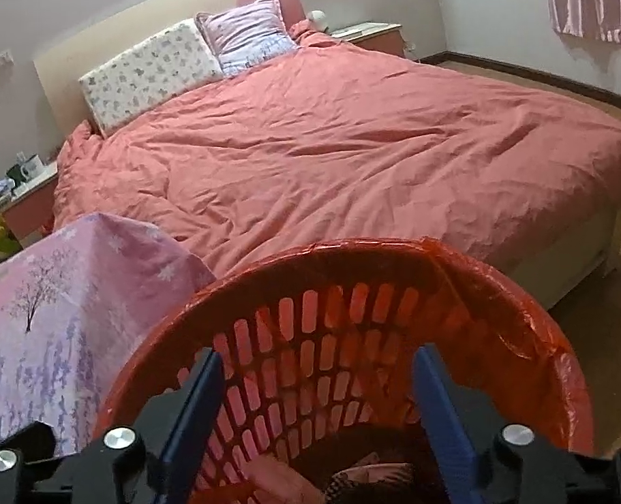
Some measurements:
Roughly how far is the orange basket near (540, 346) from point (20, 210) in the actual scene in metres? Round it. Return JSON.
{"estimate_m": 2.2}
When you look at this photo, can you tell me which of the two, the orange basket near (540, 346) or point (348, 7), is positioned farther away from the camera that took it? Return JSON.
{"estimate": "point (348, 7)"}
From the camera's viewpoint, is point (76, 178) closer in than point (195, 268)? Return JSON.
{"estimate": false}
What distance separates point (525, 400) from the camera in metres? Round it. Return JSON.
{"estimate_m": 0.2}
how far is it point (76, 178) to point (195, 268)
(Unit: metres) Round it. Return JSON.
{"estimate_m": 1.2}
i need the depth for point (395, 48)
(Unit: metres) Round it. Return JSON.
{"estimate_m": 2.1}
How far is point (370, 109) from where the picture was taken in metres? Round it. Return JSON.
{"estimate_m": 1.1}
